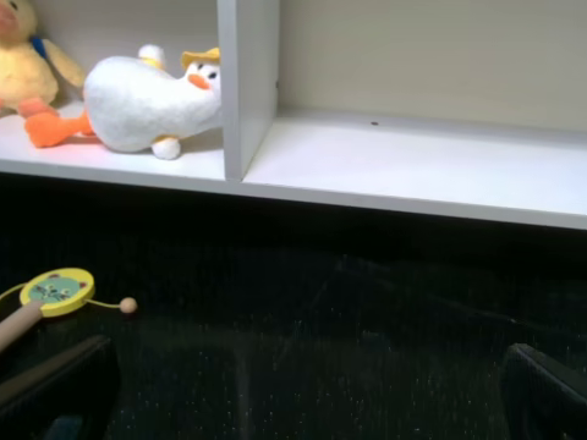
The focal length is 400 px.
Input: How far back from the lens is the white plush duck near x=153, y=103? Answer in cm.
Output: 32.6 centimetres.
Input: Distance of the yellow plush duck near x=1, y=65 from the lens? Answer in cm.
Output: 39.0 centimetres.
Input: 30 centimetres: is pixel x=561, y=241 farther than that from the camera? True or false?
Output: True.
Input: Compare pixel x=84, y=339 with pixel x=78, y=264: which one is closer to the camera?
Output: Pixel x=84, y=339.
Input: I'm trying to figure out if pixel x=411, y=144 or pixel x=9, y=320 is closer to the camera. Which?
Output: Pixel x=9, y=320.
